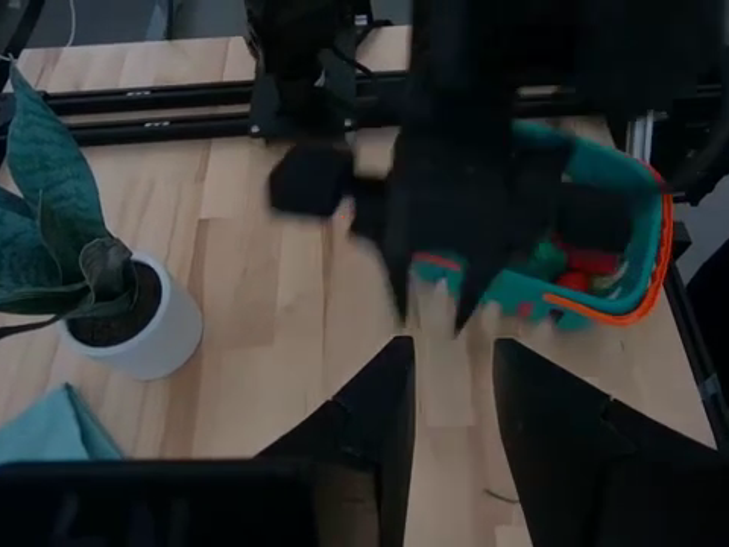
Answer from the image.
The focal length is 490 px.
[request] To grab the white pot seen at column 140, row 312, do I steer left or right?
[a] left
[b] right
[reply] a
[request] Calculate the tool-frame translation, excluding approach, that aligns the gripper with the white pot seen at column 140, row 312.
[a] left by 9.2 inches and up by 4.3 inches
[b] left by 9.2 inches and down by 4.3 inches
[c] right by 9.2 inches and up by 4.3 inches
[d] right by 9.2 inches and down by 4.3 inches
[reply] b
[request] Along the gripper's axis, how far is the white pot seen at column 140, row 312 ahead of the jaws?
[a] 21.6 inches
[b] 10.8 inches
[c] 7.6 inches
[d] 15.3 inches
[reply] b
